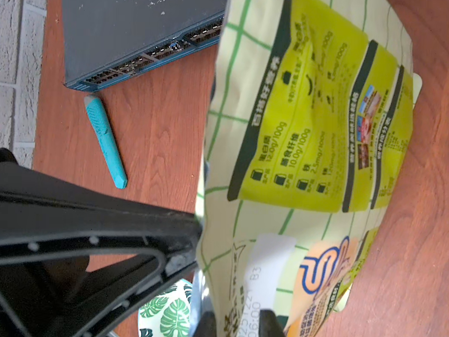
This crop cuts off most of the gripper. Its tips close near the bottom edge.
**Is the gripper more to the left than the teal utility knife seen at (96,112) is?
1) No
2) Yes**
1

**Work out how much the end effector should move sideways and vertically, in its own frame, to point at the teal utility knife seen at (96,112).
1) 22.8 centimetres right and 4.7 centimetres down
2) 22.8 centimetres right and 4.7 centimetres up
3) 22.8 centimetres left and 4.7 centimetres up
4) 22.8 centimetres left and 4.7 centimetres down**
4

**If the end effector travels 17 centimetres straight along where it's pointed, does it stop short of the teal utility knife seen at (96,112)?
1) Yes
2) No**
1

